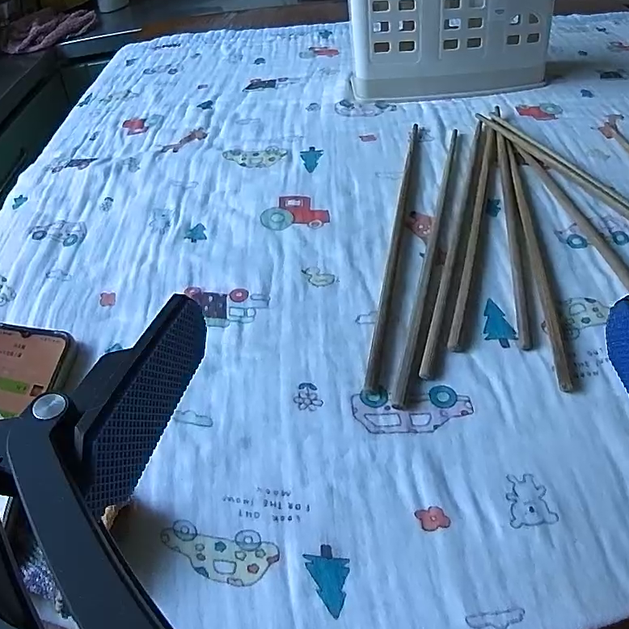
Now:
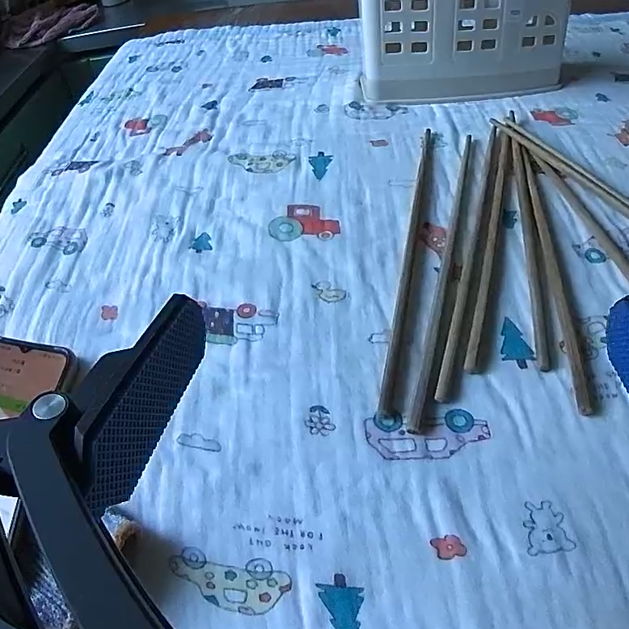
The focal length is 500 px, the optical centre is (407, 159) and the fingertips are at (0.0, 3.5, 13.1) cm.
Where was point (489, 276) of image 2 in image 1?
[473, 261]
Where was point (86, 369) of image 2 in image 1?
[85, 359]
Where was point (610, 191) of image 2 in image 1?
[592, 180]
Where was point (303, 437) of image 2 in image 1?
[292, 412]
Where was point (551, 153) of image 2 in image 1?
[535, 145]
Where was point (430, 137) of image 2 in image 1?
[417, 131]
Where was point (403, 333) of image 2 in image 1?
[389, 314]
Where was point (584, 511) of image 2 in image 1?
[566, 483]
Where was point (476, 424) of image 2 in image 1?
[459, 400]
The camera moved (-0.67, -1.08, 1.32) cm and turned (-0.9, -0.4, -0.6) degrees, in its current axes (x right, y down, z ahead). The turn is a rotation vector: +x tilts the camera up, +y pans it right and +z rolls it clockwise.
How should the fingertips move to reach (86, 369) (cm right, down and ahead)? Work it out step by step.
Same point in image 1: (85, 359)
Lens distortion: too large to triangulate
Depth ≈ 21.2 cm
Right of the camera ≈ -17.4 cm
Down from the camera ≈ 11.4 cm
Offset = (right, down, depth) - fingertips = (-17.4, 11.4, 21.2) - (0.0, 3.5, 13.1) = (-17.4, 7.9, 8.1) cm
Between the fingers? no
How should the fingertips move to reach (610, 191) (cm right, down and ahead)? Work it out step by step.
Same point in image 1: (592, 180)
Lens distortion: small
With the camera's turn undone = (592, 180) rotated by (0.9, 0.4, 0.6) degrees = (596, 174)
Parallax in y = 174 - 191 = -17 px
Pixels from centre = 174 - 159 = 15 px
Depth = (focal length * move down - pixels from centre * move ahead) / parallax = (500 * (-1.08) - 15 * 1.32) / (-17) = (-540 - 19.8) / (-17) = -559.8 / (-17) = 32.9 cm
Right of the camera ≈ 14.3 cm
Down from the camera ≈ 2.2 cm
Offset = (right, down, depth) - fingertips = (14.3, 2.2, 32.9) - (0.0, 3.5, 13.1) = (14.3, -1.3, 19.8) cm
Between the fingers? no
